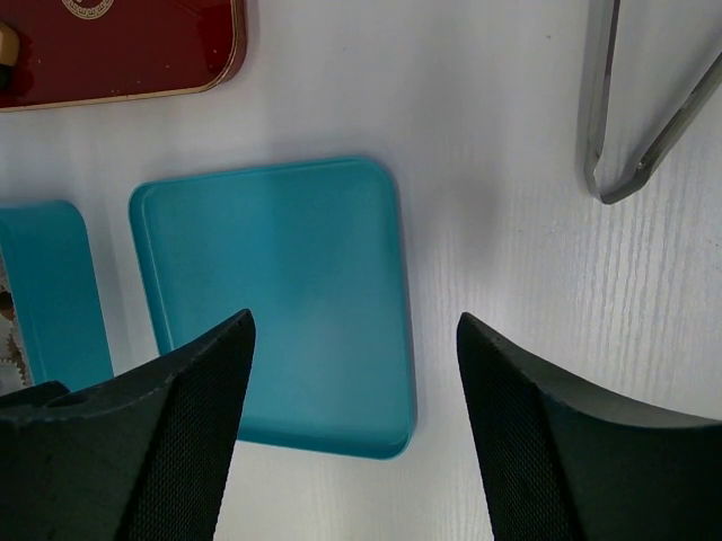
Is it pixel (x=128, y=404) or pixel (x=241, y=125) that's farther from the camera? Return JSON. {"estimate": "pixel (x=241, y=125)"}
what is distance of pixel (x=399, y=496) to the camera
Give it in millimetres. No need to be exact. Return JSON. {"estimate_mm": 289}
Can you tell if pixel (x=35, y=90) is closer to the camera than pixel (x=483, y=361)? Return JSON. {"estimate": false}
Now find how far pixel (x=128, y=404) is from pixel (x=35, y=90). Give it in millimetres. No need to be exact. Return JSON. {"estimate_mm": 338}
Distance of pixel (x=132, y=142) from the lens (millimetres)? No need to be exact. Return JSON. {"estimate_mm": 296}
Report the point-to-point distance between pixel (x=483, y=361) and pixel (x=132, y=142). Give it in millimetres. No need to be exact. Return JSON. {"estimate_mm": 280}
